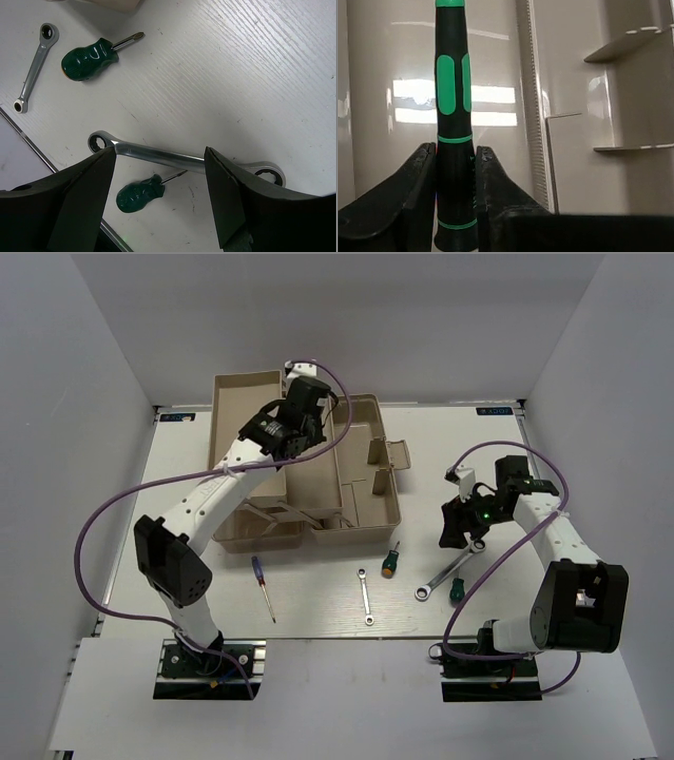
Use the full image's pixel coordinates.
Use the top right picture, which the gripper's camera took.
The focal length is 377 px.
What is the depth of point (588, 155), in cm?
40.9
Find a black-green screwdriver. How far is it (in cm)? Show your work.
Position in the image: (452, 99)
Edge pixels: (434, 66), (469, 66)
Span in pixels = 469 - 434 = 35 px
Physical span: about 1.2 cm
Depth = focal length * physical span / span in pixels = 377 * 1.2 / 35 = 12.9 cm
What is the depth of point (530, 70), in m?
0.27
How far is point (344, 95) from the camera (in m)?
0.22
